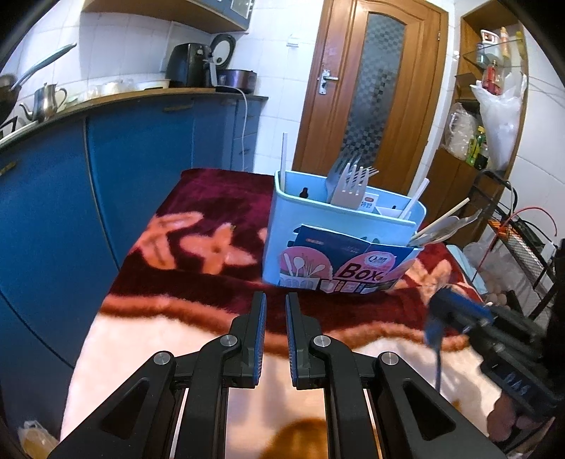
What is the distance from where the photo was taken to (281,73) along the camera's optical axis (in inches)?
45.10

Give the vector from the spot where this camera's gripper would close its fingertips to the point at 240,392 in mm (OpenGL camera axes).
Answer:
(-30, -87, -13)

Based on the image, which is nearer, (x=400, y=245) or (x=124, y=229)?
(x=400, y=245)

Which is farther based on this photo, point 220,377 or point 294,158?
point 294,158

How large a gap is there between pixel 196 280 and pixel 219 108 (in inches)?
36.35

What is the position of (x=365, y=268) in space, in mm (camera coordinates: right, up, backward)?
(90, -28, -210)

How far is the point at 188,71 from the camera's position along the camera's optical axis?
750 mm

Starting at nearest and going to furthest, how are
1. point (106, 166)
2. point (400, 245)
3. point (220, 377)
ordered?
point (220, 377), point (400, 245), point (106, 166)

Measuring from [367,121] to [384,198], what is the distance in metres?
1.265

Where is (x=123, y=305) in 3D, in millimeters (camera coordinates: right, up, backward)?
(-163, -68, -180)

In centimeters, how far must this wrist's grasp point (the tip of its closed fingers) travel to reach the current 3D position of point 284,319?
8.6

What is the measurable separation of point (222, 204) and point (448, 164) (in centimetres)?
119.5

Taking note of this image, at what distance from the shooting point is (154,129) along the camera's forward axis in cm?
54.7

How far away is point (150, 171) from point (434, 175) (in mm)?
1436

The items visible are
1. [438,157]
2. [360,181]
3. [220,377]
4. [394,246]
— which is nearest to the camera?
[220,377]

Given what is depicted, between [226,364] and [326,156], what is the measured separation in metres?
1.497

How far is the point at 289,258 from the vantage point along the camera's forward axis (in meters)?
0.210

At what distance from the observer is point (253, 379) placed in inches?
2.60

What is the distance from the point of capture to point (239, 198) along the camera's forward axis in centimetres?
38.9

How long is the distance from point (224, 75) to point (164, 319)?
1378mm

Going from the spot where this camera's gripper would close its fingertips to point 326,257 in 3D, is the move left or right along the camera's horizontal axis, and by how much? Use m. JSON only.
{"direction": "right", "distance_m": 0.045}

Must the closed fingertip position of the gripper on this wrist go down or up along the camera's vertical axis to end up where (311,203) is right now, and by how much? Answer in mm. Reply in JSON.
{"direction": "up", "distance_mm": 66}

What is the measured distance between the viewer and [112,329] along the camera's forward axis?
0.512 ft

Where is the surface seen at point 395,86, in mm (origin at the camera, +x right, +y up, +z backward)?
(748, 990, -976)

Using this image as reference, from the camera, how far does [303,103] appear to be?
122.3 cm

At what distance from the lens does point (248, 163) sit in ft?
4.791

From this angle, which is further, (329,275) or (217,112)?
(217,112)
